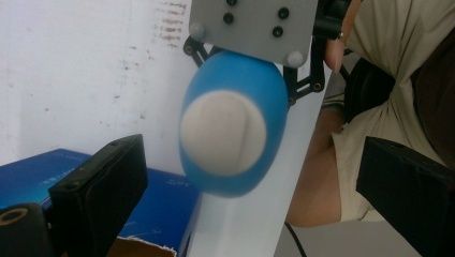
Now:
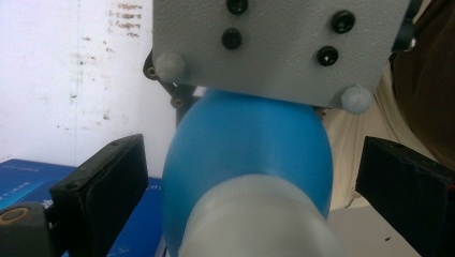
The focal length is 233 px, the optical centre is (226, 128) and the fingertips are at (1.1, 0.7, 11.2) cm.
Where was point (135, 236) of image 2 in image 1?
[164, 221]
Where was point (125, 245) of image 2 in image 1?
[156, 227]
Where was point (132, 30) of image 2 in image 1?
[172, 42]
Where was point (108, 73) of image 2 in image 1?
[148, 78]
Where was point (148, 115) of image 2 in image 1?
[176, 116]
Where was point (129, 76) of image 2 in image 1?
[166, 81]
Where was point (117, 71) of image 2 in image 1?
[156, 76]
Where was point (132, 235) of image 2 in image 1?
[161, 219]
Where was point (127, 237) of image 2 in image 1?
[157, 221]
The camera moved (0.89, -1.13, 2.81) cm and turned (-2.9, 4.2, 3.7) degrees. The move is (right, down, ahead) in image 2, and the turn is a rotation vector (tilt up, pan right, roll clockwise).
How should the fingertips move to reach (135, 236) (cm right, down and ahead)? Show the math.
Same point in image 1: (164, 221)
Lens distortion: small
Without the rotation = (164, 221) rotated by (2.9, -4.2, -3.7) degrees = (153, 214)
Shift in y = 214 - 236 = -22 px
Pixels from centre = 214 - 128 = 86 px
Depth = (focal length * move down - pixels from centre * move ahead) / shift = (233 * (-1.13) - 86 * 2.81) / (-22) = (-263.29 - 241.66) / (-22) = -504.95 / (-22) = 23.0 cm
Right of the camera = (x - centre x) * depth / focal length = (135 - 226) * 23.0 / 233 = -9.0 cm
Down from the camera = (y - centre y) * depth / focal length = (236 - 128) * 23.0 / 233 = 10.7 cm
From the fingertips = (right, down, depth) - fingertips = (-9.0, 10.7, 23.0) - (1.1, 0.7, 11.2) = (-10.1, 10.0, 11.8) cm
Would the fingertips close on that exact spot? no
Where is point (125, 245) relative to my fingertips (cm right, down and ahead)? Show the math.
Same point in image 1: (156, 227)
Lens distortion: small
Without the rotation = (156, 227) rotated by (2.9, -4.2, -3.7) degrees = (145, 220)
Shift in y = 220 - 245 = -25 px
Pixels from centre = 220 - 128 = 92 px
Depth = (focal length * move down - pixels from centre * move ahead) / shift = (233 * (-1.13) - 92 * 2.81) / (-25) = (-263.29 - 258.52) / (-25) = -521.81 / (-25) = 20.9 cm
Right of the camera ≈ -9.2 cm
Down from the camera ≈ 10.7 cm
From the fingertips = (right, down, depth) - fingertips = (-9.2, 10.7, 20.9) - (1.1, 0.7, 11.2) = (-10.3, 10.0, 9.7) cm
Would the fingertips close on that exact spot? no
